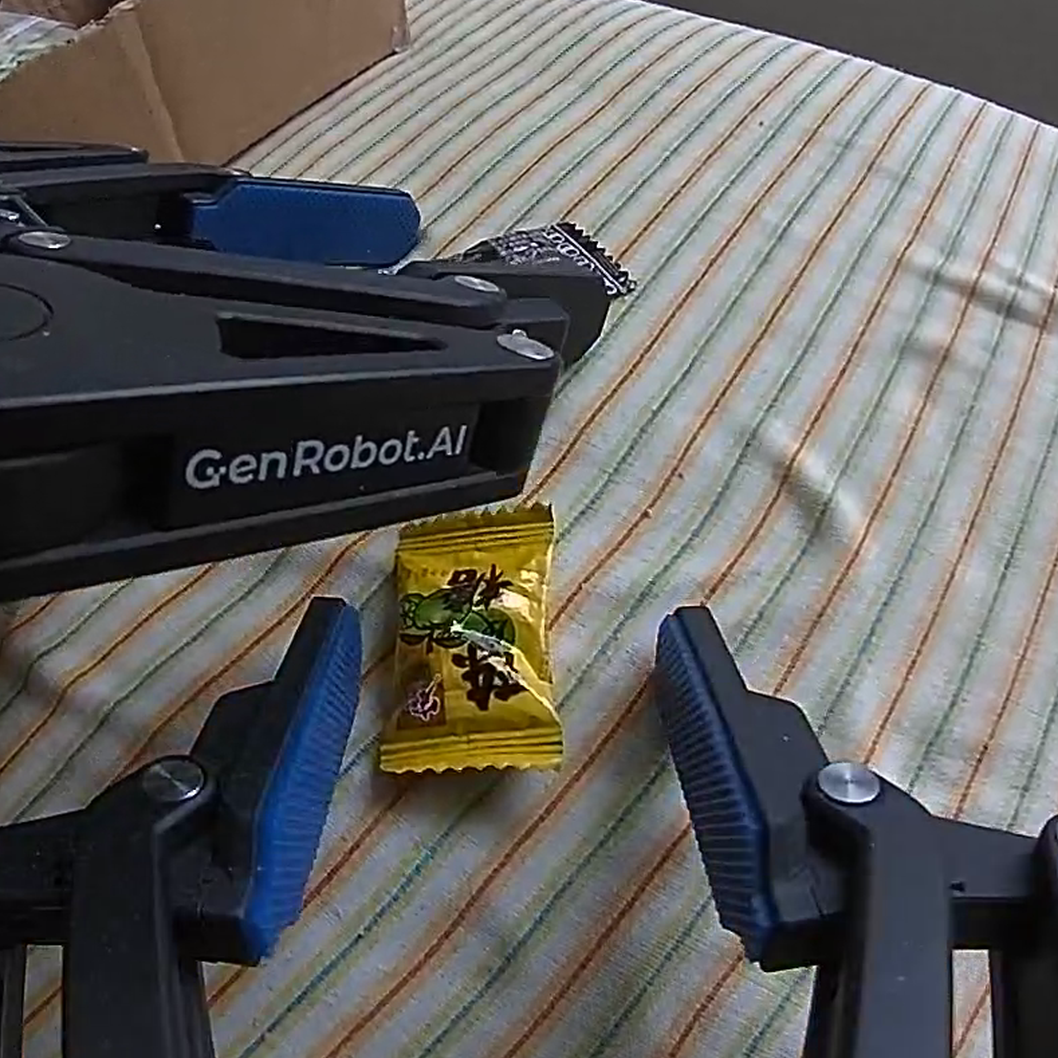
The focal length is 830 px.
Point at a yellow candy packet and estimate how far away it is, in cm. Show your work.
Position in the image: (469, 653)
Endpoints: (396, 640), (547, 635)
Size in the image = sqrt((547 - 396)^2 + (640 - 635)^2) = 151 px
True size: about 2.4 cm
Distance = focal length * true size / size in the image = 830 * 2.4 / 151 = 13.2 cm
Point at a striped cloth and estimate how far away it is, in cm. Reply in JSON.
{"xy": [1029, 465], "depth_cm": 13.7}
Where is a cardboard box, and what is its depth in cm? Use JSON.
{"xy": [224, 6], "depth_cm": 19.5}
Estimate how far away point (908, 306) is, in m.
0.165
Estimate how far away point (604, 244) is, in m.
0.188
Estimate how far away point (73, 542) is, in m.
0.061
